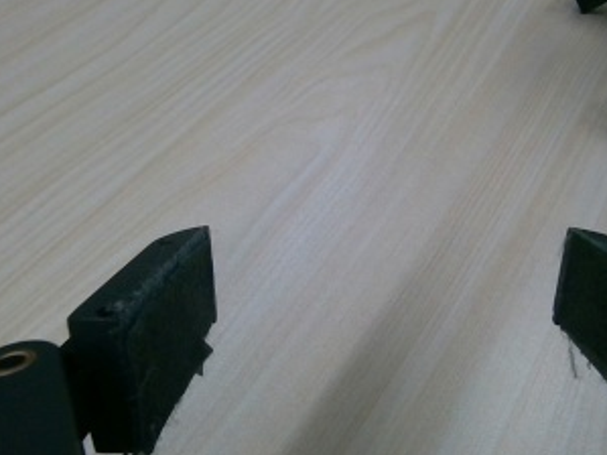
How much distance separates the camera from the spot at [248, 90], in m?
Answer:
Roughly 0.234 meters.
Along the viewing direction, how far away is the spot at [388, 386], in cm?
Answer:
Roughly 16.0 centimeters.
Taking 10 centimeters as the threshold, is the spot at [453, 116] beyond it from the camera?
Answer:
yes
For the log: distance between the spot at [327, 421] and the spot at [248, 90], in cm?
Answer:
roughly 16.5 centimeters
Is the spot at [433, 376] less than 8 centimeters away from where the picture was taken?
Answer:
no
